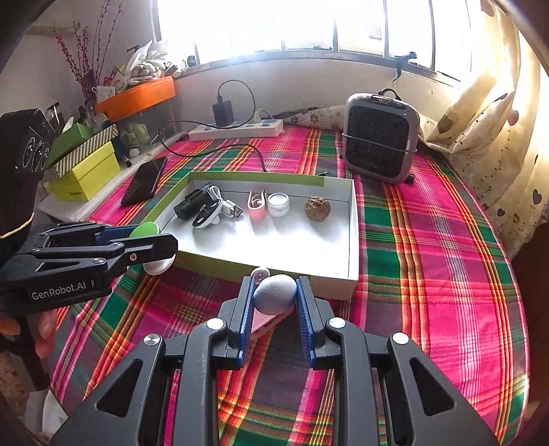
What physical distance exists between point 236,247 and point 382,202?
20.5 cm

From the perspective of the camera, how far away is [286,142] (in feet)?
1.435

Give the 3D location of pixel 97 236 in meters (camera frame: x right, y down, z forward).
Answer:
(-0.140, 0.005, 0.126)

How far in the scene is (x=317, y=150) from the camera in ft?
1.307

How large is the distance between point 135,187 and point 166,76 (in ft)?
1.369

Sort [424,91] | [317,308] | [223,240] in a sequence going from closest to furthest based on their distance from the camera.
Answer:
[317,308], [223,240], [424,91]

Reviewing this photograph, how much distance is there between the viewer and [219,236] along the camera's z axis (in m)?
0.244

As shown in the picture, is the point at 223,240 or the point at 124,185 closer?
the point at 223,240

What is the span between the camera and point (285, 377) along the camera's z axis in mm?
133

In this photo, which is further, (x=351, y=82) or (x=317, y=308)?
(x=351, y=82)

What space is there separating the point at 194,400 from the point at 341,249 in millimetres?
198

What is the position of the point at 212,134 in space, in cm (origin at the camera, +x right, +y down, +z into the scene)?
(-16.0, -25.2, 50.0)

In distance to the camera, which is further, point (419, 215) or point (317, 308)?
point (419, 215)

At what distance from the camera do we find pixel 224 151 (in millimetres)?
432

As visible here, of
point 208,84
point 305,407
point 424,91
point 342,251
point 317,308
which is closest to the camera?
point 317,308

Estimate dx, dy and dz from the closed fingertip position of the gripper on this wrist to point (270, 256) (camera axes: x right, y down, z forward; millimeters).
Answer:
(-4, -9, 88)

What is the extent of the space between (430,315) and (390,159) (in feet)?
0.721

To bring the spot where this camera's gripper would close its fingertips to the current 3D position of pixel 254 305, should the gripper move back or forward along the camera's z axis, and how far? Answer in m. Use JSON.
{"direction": "back", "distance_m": 0.021}

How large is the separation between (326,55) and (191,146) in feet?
1.426

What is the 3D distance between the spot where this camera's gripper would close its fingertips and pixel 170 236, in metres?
0.083

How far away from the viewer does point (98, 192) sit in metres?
0.402

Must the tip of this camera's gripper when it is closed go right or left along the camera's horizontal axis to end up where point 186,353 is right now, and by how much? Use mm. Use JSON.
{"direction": "left", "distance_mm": 31}

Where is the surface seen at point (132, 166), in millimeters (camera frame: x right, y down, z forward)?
(-392, -176, 475)

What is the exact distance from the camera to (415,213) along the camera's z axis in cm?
24.7

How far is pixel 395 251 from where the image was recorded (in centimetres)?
20.5

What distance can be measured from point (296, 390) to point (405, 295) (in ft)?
0.429

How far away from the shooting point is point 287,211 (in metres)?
0.257
